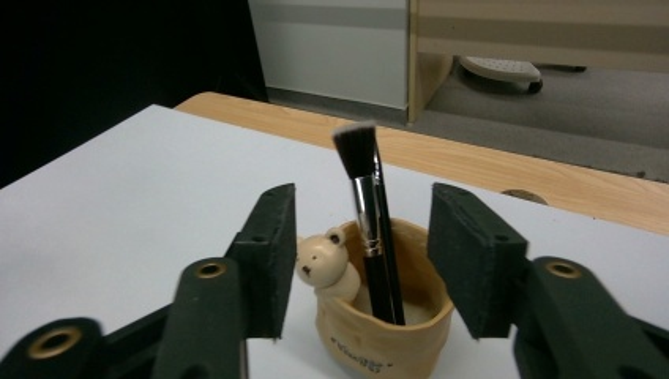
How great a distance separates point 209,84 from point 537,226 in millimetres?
1464

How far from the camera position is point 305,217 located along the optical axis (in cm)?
32.3

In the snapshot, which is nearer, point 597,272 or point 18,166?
point 597,272

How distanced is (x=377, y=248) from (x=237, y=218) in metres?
0.184

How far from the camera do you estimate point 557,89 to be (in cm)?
164.5

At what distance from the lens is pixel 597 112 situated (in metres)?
1.471

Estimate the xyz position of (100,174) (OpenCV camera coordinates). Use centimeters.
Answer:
(-28.8, -1.8, 42.0)

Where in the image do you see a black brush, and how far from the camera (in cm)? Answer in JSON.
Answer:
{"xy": [368, 213], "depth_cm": 19.1}

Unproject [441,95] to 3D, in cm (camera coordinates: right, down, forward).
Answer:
(54.9, -47.8, 175.0)

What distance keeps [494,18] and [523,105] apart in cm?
55.6

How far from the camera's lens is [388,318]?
188 millimetres

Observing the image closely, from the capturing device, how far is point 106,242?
32.9 cm

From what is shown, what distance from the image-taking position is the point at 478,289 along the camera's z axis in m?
0.075

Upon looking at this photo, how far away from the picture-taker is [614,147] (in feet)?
4.237

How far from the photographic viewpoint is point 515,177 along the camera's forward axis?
1.170 ft

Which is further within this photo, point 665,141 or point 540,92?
point 540,92

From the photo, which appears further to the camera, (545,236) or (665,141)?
(665,141)

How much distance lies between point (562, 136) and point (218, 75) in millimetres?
1461
